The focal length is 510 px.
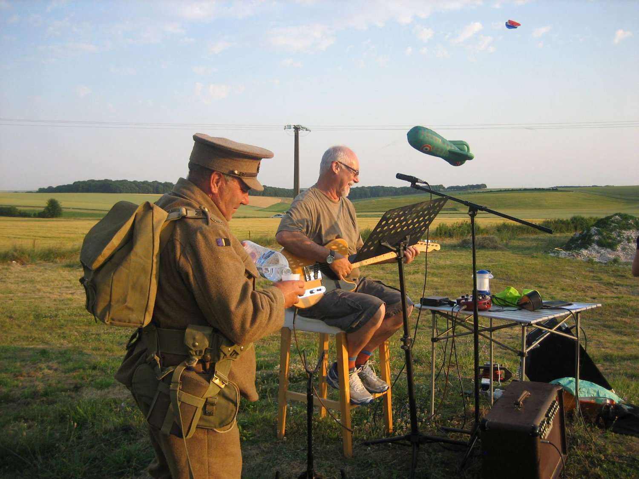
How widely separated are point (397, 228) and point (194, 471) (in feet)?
6.49

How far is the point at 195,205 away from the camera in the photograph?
2252mm

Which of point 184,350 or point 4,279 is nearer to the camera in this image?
point 184,350

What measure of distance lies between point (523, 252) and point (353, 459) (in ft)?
57.0

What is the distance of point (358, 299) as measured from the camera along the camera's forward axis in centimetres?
392

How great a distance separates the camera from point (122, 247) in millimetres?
2014

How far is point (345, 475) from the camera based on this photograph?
118 inches

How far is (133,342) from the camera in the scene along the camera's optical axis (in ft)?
7.89

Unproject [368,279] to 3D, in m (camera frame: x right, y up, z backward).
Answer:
(0.44, -0.36, -4.59)

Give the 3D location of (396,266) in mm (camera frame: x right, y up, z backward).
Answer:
(2469, -875, -16453)

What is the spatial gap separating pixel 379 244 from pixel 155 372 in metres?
1.82

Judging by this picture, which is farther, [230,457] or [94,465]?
[94,465]

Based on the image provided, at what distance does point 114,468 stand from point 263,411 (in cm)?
138

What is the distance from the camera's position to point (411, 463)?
3.46 metres

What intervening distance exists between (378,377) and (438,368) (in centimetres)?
183

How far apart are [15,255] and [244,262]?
60.0ft

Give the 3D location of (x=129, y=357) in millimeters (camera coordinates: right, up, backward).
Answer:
(-867, -541, -2342)

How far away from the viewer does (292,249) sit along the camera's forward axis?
4.21m

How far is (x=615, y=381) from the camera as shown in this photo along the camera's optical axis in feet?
17.1

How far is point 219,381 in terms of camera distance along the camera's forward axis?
2.22 meters

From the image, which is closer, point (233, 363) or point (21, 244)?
point (233, 363)

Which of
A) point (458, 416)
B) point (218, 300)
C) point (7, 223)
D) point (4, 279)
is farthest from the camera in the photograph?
point (7, 223)

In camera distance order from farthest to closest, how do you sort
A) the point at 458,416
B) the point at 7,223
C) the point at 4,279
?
the point at 7,223, the point at 4,279, the point at 458,416
